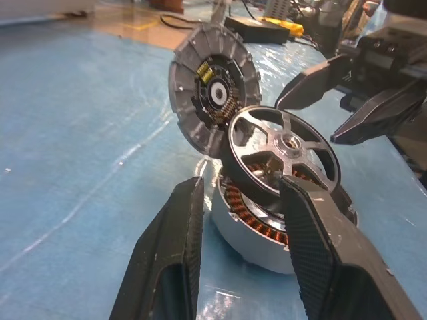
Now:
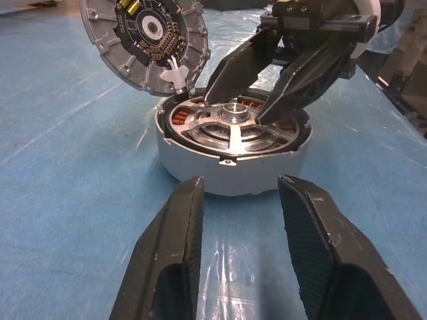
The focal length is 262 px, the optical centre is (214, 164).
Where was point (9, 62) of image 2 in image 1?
[50, 81]
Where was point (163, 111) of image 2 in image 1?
[222, 176]
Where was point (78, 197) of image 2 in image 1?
hidden
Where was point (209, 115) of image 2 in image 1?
moved
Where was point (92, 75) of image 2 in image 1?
[131, 107]
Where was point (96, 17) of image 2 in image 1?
[181, 88]
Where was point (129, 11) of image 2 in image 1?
[204, 79]
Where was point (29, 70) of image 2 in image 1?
[70, 93]
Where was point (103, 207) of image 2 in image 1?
hidden
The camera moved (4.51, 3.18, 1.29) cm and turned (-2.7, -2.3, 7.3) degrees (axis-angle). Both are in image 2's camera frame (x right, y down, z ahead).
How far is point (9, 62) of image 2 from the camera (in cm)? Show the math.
Match in image 1: (50, 81)
Lens distortion: too large to triangulate
Estimated depth ≈ 31.1 cm
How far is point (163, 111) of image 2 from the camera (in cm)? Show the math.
Match in image 1: (222, 176)
Lens distortion: small
With the camera's turn undone = (222, 176) rotated by (2.7, 2.3, -7.3) degrees = (233, 162)
Parallax in x = 233 − 163 = 70 px
Pixels from centre = 233 − 214 = 19 px
Depth = (focal length × move right − pixels from centre × move ahead) ÷ parallax = (262 × 4.51 − 19 × 1.29) ÷ 70 = (1181.62 − 24.51) ÷ 70 = 1157.11 ÷ 70 = 16.5 cm
